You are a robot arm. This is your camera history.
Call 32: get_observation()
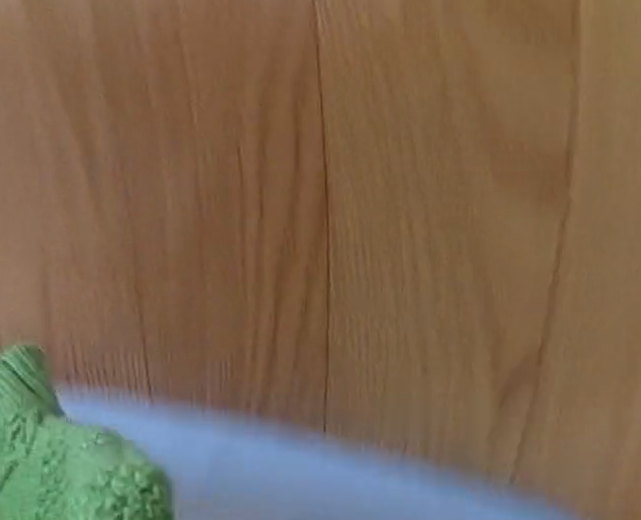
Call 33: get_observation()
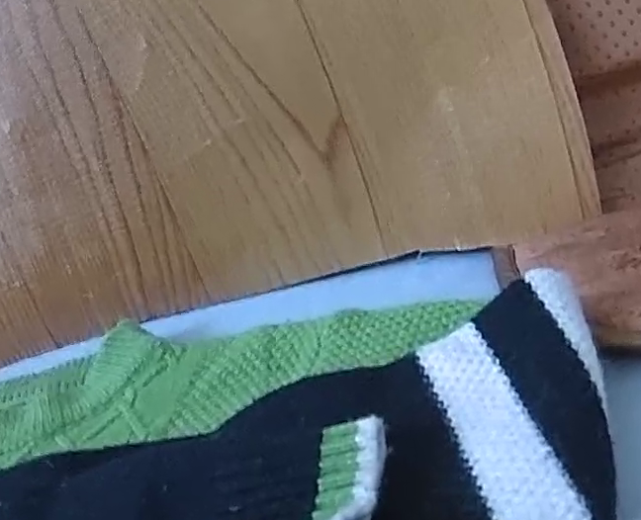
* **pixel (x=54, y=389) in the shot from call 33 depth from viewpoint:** 280 millimetres.
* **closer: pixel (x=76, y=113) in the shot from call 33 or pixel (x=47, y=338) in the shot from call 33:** Pixel (x=76, y=113) in the shot from call 33.
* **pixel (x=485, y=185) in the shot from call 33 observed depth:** 243 millimetres.
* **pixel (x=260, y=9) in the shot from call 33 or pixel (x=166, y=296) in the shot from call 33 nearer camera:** Pixel (x=260, y=9) in the shot from call 33.
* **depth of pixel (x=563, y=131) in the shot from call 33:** 229 millimetres.
